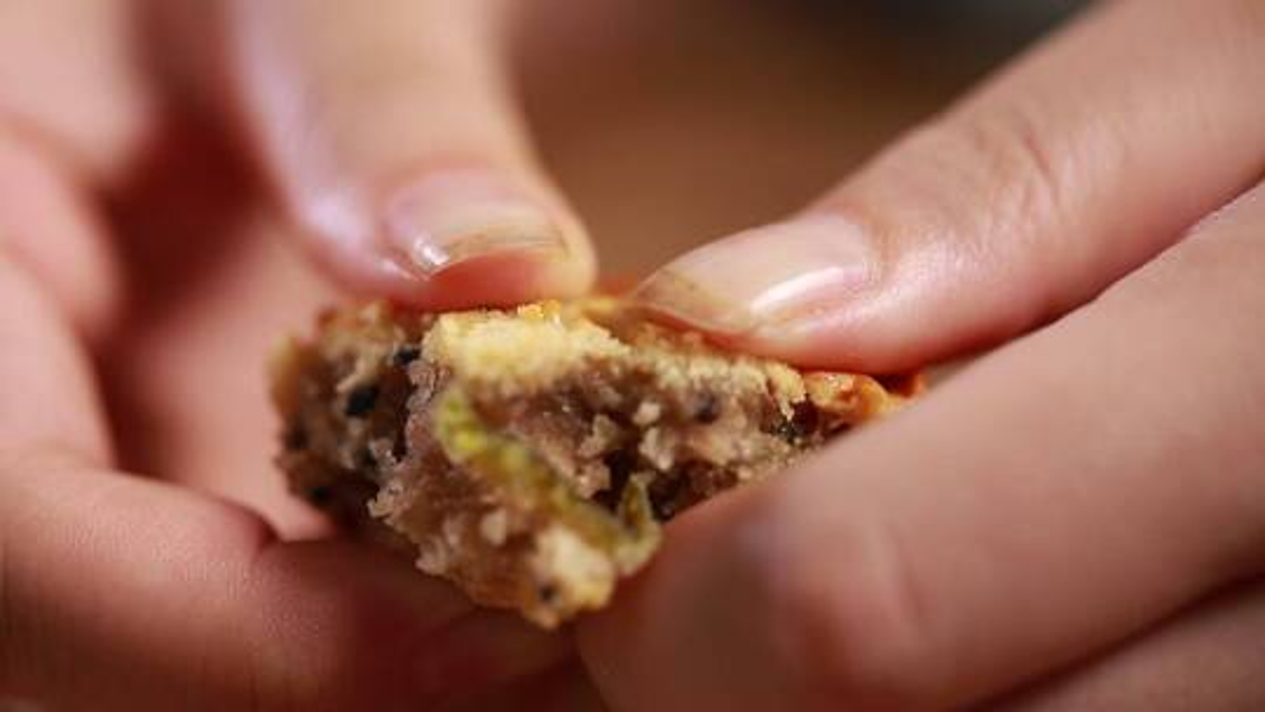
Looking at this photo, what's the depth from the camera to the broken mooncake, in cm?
14.9
